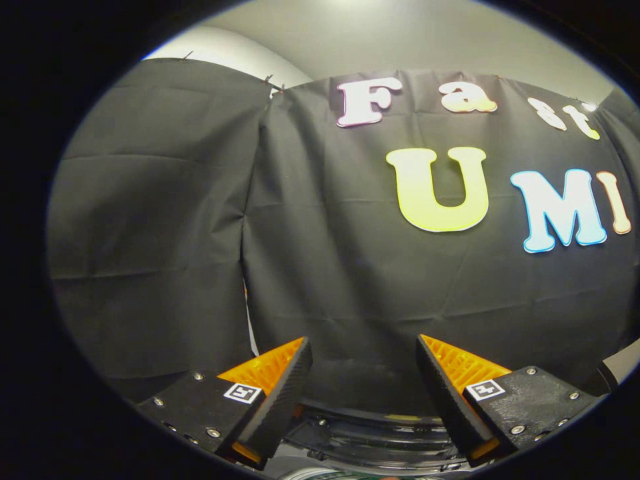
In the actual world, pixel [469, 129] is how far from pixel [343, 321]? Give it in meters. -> About 0.854 m.
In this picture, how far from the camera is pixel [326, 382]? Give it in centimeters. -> About 54.8 cm.
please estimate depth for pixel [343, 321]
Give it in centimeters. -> About 57.6 cm.
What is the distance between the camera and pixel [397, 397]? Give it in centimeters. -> About 48.1 cm.
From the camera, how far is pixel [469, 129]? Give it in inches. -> About 21.3 in.
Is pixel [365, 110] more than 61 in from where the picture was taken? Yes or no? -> No.
